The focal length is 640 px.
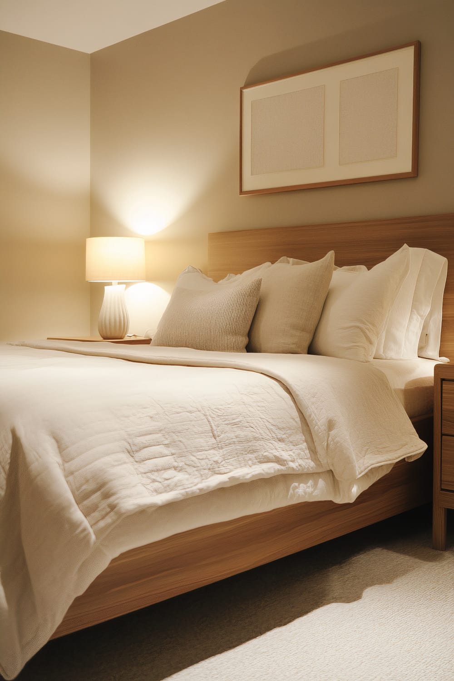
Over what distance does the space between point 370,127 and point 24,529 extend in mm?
2497

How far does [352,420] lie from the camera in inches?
77.5

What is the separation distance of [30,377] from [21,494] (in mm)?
443

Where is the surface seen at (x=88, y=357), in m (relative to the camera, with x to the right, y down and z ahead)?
(-0.52, 0.06, 2.40)

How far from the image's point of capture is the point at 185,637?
1655 millimetres

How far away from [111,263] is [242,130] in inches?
44.2

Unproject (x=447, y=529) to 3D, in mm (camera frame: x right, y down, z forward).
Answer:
(862, 738, 2506)

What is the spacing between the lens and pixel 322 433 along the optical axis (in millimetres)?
1810

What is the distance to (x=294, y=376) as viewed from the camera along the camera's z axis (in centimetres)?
190

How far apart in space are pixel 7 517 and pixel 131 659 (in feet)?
1.67

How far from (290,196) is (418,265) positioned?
0.98m

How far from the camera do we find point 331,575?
6.75ft

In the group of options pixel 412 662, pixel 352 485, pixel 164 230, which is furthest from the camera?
pixel 164 230

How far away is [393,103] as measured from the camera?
296cm

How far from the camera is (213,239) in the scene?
3742 millimetres

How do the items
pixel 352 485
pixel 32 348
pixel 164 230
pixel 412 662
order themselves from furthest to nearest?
pixel 164 230 → pixel 32 348 → pixel 352 485 → pixel 412 662

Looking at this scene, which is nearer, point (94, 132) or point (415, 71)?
point (415, 71)

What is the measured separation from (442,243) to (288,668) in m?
1.92

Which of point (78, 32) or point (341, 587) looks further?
point (78, 32)

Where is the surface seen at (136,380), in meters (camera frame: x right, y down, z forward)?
(-0.24, 0.11, 1.68)

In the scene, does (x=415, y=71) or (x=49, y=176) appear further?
(x=49, y=176)

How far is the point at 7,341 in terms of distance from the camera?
4.35 m

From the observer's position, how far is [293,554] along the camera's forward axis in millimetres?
2277
